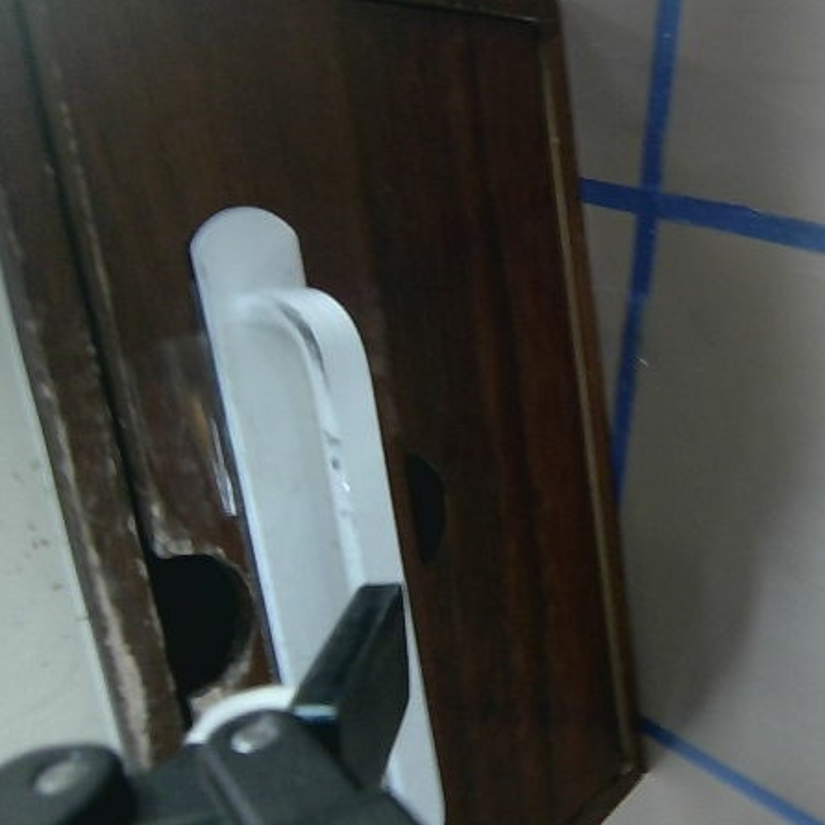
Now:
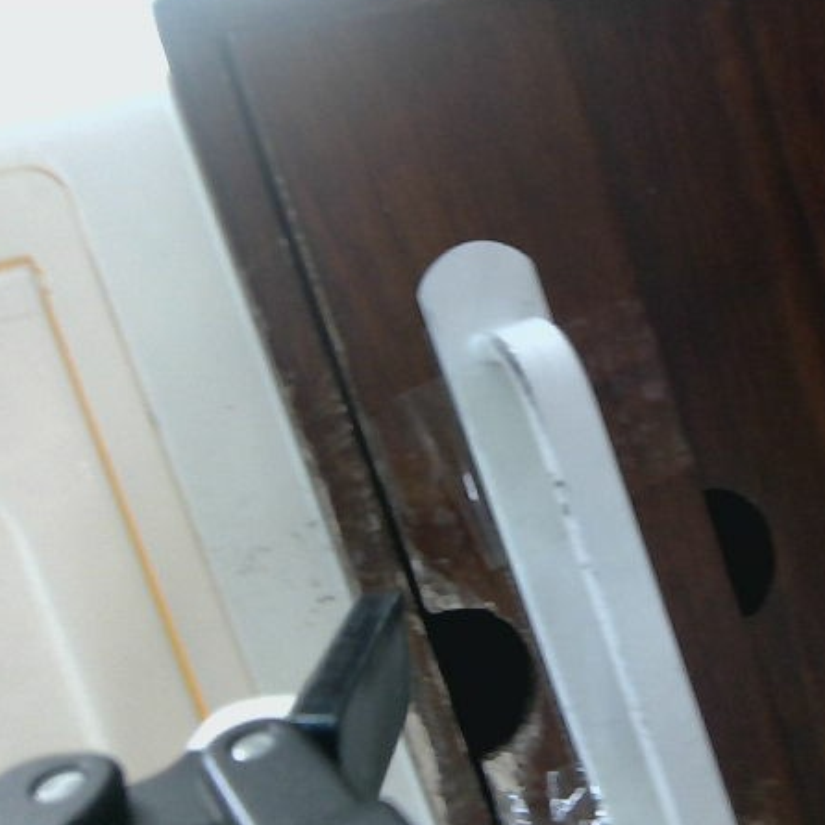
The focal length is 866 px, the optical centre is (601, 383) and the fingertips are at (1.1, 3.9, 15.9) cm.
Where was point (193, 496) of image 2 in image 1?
out of view
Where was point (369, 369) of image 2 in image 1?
[131, 313]
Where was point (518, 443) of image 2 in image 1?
[272, 401]
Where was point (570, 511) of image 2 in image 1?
[339, 465]
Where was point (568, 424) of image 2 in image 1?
[348, 388]
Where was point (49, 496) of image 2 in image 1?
out of view
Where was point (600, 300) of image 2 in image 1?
[345, 281]
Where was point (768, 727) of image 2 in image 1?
[429, 657]
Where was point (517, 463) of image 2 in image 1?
[266, 420]
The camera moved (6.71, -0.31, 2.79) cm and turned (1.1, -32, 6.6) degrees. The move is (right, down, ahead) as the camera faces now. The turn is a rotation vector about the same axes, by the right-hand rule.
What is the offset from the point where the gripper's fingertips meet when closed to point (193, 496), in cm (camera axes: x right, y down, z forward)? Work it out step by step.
Same point in image 1: out of view, so can't triangulate
Estimated depth ≈ 19.9 cm
Right of the camera = (x - centre x) · depth / focal length = (193 - 601) · 19.9 / 866 = -9.4 cm
Down from the camera = (y - centre y) · depth / focal length = (496 - 383) · 19.9 / 866 = 2.6 cm
From the fingertips = (right, down, depth) - fingertips = (-9.4, 2.6, 19.9) - (1.1, 3.9, 15.9) = (-10.5, -1.3, 4.0) cm
Between the fingers? no
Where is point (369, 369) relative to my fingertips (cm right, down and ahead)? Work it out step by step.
Same point in image 1: (131, 313)
Lens distortion: small
Corrected for the turn = (131, 313) rotated by (-1.1, 32, -6.6) degrees = (650, 359)
Shift in x = 650 - 369 = 281 px
Pixels from centre = 650 - 601 = 49 px
Depth = (focal length · move right - pixels from centre · move ahead) / shift = (866 · 6.71 - 49 · 2.79) / 281 = (5810.86 - 136.71) / 281 = 5674.15 / 281 = 20.2 cm
Right of the camera = (x - centre x) · depth / focal length = (369 - 601) · 20.2 / 866 = -5.4 cm
Down from the camera = (y - centre y) · depth / focal length = (369 - 383) · 20.2 / 866 = -0.3 cm
From the fingertips = (right, down, depth) - fingertips = (-5.4, -0.3, 20.2) - (1.1, 3.9, 15.9) = (-6.5, -4.2, 4.3) cm
Between the fingers? no
